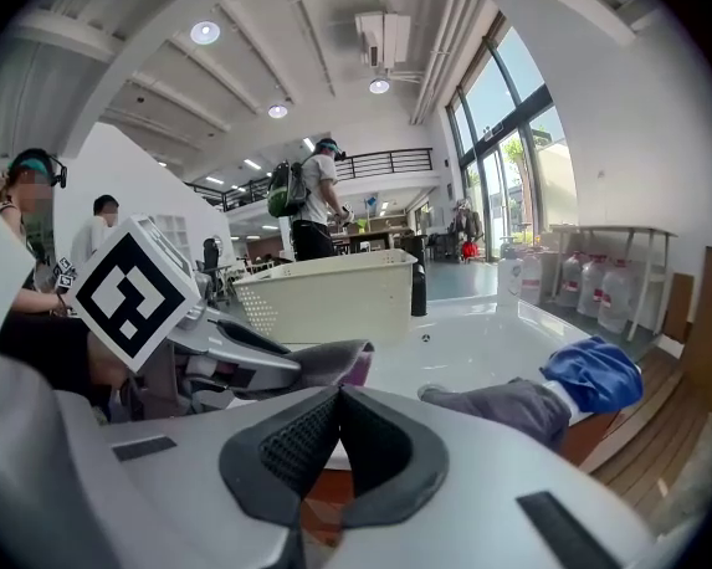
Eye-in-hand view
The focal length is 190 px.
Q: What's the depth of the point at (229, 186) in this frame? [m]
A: 5.444 m
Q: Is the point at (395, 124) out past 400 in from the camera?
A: no
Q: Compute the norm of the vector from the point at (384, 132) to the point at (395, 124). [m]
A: 0.437 m
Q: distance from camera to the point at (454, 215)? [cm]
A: 443.7 cm
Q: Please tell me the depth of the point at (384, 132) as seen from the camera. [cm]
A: 487.4 cm
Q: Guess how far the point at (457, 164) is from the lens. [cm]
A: 413.5 cm
